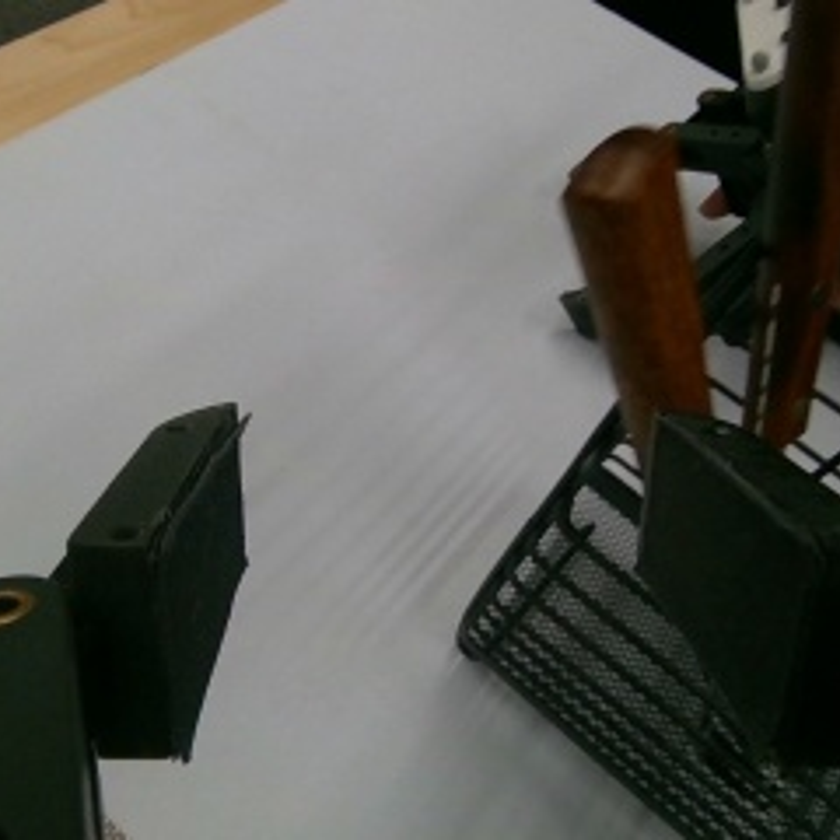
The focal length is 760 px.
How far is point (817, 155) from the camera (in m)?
0.14
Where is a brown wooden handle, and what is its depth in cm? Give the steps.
Position in the image: (621, 201)
Endpoints: (614, 137), (656, 414)
Size in the image = √((656 − 614)² + (414 − 137)²) = 280 px
True size ≈ 3.7 cm
Depth = focal length × true size ÷ size in the image = 760 × 3.7 ÷ 280 = 10.0 cm
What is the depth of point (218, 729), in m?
0.23
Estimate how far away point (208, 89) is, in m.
0.37
